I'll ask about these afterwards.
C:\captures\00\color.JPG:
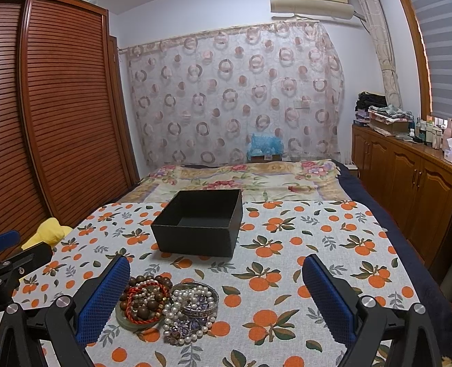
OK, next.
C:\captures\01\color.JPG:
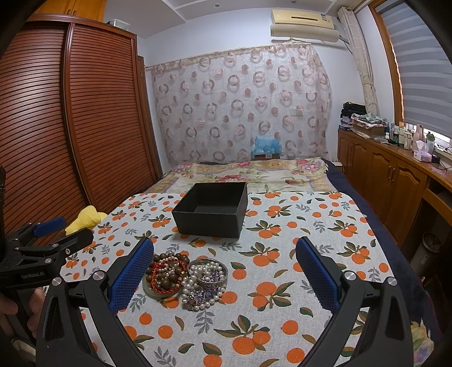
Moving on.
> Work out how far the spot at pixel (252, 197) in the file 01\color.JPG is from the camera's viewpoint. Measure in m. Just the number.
0.441
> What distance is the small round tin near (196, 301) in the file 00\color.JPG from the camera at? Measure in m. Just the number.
0.210
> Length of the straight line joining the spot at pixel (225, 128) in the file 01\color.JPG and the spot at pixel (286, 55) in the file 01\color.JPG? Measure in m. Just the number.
1.278
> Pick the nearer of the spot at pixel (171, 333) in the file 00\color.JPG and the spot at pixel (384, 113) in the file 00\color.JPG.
spot at pixel (171, 333) in the file 00\color.JPG
